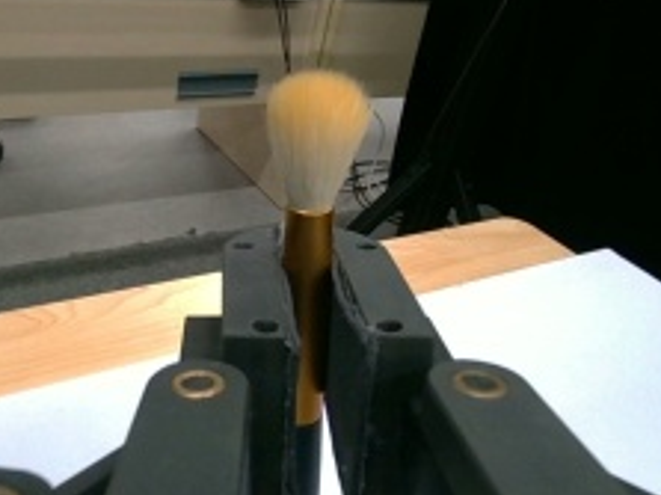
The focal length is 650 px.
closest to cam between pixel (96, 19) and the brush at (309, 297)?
The brush at (309, 297)
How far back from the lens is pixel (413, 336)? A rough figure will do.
0.08 m
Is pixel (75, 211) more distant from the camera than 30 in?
Yep
